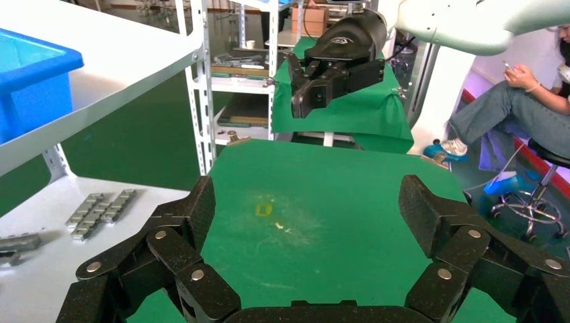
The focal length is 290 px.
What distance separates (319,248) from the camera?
1.709ft

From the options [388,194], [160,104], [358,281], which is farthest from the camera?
[160,104]

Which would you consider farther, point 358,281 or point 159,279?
point 358,281

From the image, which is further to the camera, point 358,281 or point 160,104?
point 160,104

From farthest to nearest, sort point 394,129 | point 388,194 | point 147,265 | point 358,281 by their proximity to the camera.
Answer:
1. point 394,129
2. point 388,194
3. point 358,281
4. point 147,265

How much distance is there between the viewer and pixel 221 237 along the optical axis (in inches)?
20.79

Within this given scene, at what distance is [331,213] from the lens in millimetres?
597

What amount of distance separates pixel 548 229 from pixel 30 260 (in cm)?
240.4

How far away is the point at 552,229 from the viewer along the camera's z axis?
1739mm

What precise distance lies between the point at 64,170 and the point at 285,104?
85.8 centimetres

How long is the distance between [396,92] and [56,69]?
122.3cm

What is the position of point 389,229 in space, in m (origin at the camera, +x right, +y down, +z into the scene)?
(0.202, 0.126, 0.569)

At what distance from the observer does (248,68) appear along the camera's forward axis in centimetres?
157.5

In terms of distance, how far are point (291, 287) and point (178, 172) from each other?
1.688 metres

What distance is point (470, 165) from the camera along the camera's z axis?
86.88 inches

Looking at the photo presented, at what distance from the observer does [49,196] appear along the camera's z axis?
76.9 cm

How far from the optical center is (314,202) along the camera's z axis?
622mm

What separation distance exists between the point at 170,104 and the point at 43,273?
8.110ft

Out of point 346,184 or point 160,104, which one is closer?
point 346,184

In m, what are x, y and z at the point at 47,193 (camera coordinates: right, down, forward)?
(-0.642, 0.077, 0.780)

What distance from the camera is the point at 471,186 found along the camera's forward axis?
79.05 inches

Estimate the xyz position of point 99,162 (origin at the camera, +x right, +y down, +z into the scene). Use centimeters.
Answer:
(-129.2, -1.8, 201.9)

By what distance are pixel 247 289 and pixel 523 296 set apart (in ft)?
1.328
